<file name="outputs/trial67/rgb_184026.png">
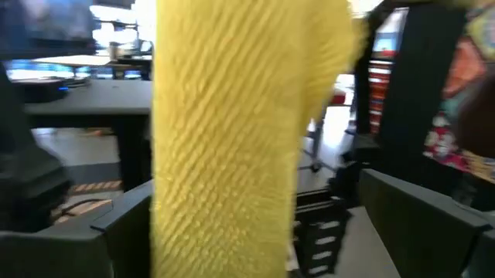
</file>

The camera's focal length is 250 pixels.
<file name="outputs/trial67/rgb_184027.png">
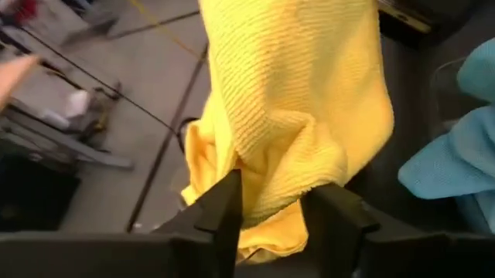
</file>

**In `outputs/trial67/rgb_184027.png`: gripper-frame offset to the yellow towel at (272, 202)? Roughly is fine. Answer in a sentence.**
The hand-frame displacement from the fingertips to the yellow towel at (272, 202) is 0 cm left, 0 cm down and 1 cm back.

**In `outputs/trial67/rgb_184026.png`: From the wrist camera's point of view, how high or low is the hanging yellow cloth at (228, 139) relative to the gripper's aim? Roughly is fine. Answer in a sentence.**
To line the gripper up with the hanging yellow cloth at (228, 139) in its own frame, it must move 3 cm up.

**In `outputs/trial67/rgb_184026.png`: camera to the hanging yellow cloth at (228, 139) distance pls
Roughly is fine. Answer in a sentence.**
The distance between the lens and the hanging yellow cloth at (228, 139) is 6 cm.

